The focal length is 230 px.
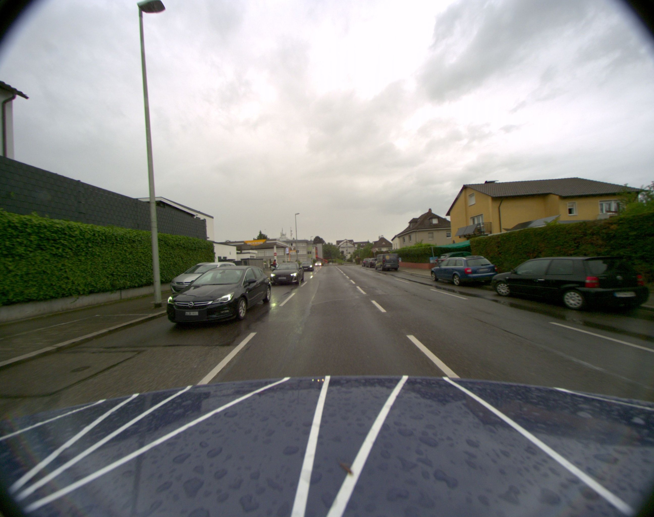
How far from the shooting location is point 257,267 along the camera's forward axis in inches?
1105

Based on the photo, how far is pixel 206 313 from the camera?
5.42 metres

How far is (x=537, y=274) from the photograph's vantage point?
734 centimetres

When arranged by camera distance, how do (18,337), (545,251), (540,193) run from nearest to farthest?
(18,337)
(545,251)
(540,193)

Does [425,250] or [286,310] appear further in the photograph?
[425,250]

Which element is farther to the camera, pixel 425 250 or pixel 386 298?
pixel 425 250

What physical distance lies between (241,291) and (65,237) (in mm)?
6412

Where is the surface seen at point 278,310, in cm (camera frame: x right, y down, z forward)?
(-170, 168, 789)

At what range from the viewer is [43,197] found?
7.57 m

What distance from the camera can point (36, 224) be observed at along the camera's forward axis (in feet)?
22.3

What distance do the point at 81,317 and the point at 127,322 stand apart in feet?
7.35

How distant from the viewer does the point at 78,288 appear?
7814mm

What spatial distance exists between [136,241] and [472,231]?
27831mm

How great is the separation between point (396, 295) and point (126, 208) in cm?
1299

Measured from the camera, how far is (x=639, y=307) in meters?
5.57

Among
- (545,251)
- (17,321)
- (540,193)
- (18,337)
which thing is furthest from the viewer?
(540,193)

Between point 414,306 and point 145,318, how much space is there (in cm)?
842

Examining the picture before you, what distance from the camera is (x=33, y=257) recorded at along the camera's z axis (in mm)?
6694

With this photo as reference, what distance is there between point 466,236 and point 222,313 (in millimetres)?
28281

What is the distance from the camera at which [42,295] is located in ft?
22.6

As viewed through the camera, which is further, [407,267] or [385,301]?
[407,267]

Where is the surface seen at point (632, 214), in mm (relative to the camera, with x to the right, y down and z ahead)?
(11255, -1717, 8501)

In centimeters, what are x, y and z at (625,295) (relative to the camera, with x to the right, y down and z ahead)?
(715, 84, 553)
